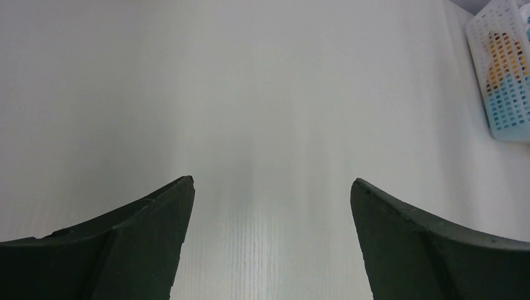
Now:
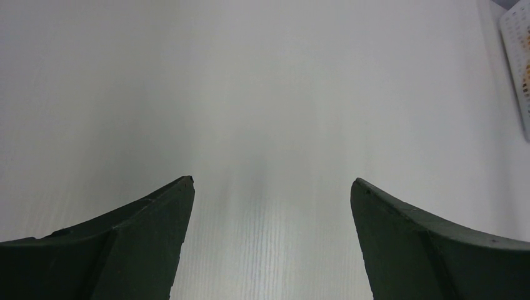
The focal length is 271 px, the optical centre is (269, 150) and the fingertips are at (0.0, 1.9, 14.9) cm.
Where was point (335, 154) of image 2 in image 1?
[315, 155]
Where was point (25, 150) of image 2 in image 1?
[4, 155]
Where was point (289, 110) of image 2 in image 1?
[268, 112]
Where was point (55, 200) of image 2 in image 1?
[37, 204]
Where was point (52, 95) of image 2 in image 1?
[30, 98]
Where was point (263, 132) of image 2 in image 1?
[243, 134]
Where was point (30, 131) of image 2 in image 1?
[9, 135]
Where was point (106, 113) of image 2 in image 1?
[86, 117]
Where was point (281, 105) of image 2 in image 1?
[260, 107]
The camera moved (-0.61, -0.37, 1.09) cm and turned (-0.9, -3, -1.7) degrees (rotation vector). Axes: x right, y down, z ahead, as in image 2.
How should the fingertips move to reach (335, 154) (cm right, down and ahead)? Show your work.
Match in image 1: (315, 155)
Lens distortion: small
With the camera's turn undone = (315, 155) rotated by (0.9, 3, 1.7) degrees = (330, 152)
Disparity in x = 330 - 335 = -5 px, too small to triangulate
Estimated depth ≈ 32.8 cm
Right of the camera ≈ 8.1 cm
Down from the camera ≈ 0.6 cm
From the fingertips = (right, down, depth) - fingertips = (8.1, 0.6, 32.8) - (0.0, 1.9, 14.9) = (8.1, -1.3, 17.9) cm
Is that point where the fingertips would close? no
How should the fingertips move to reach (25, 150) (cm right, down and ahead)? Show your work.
Match in image 1: (4, 155)
Lens distortion: small
With the camera's turn undone = (4, 155) rotated by (0.9, 3, 1.7) degrees = (30, 143)
Disparity in y = 143 - 150 = -7 px, too small to triangulate
Estimated depth ≈ 21.0 cm
Right of the camera ≈ -19.2 cm
Down from the camera ≈ 0.1 cm
From the fingertips = (right, down, depth) - fingertips = (-19.2, 0.1, 21.0) - (0.0, 1.9, 14.9) = (-19.2, -1.8, 6.1) cm
Is that point where the fingertips would close? no
